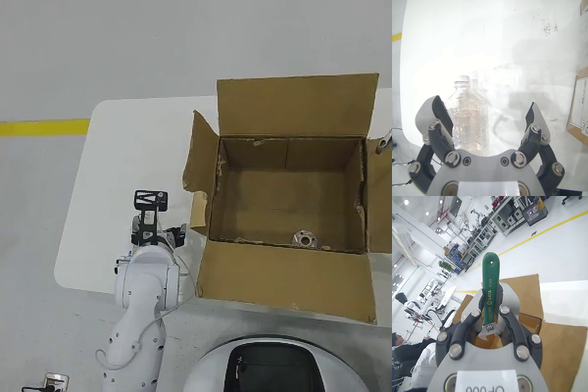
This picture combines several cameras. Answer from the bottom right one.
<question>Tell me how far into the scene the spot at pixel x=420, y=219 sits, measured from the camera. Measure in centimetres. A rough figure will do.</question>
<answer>about 473 centimetres</answer>
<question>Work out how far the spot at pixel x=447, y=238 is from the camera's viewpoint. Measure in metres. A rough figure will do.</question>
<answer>about 5.67 metres</answer>
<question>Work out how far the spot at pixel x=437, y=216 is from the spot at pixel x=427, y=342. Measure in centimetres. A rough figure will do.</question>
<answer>about 762 centimetres</answer>
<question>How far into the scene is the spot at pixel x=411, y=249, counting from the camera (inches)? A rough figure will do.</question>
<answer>about 237 inches</answer>
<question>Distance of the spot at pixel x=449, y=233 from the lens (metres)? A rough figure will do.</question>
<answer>about 5.35 metres</answer>
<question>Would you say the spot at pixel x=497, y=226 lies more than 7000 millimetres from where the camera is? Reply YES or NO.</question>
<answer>NO</answer>
